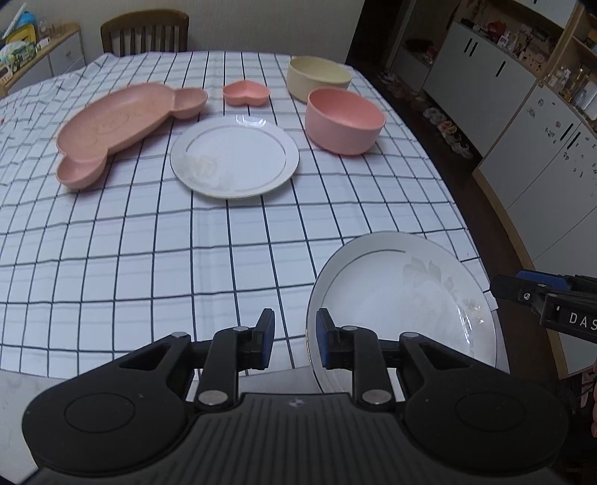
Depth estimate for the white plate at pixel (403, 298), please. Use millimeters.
263 mm

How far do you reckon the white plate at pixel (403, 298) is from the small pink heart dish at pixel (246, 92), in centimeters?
39.9 cm

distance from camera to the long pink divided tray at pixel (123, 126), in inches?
13.1 in

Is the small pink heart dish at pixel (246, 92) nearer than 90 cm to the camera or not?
Yep

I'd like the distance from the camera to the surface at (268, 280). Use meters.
0.255 m

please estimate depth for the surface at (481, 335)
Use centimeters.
23.5 cm

